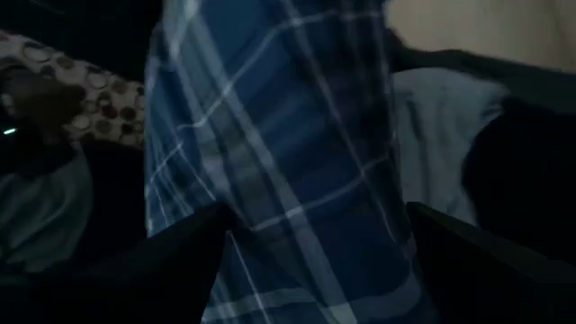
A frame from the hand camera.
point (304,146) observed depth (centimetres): 9.3
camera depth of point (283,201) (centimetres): 9.7
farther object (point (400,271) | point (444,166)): point (444,166)
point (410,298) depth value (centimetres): 9.1
